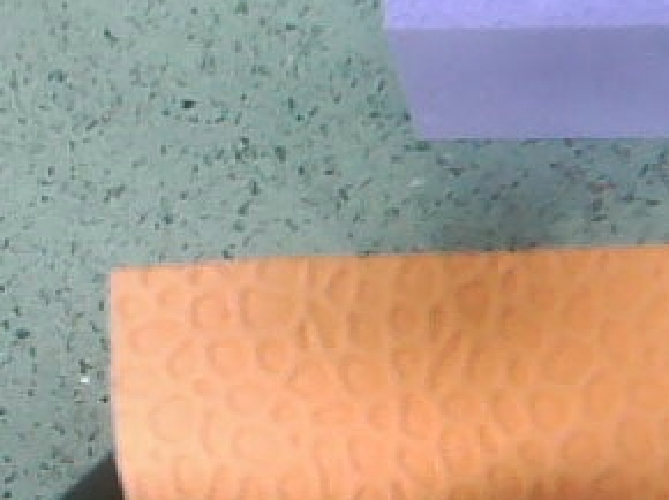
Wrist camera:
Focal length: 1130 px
Operator: is pixel column 194, row 91 further away than 51 cm from cam
Robot: Nope
Operator: What's the z-distance of pixel column 534, row 399 from the camera in centimetres?
Robot: 10.1 cm
Operator: What is the direct line distance between pixel column 534, row 399 and pixel column 190, row 468 in centimetres?
Robot: 3.1 cm
Operator: What's the range from the camera to pixel column 93, row 323 in centimetres?
Robot: 24.6 cm
Operator: What's the z-distance of pixel column 190, row 468 from the camera in centimetres?
Robot: 10.3 cm
Operator: What depth would a depth sensor at the camera report for pixel column 169, row 346 in centimetres?
Robot: 10.4 cm
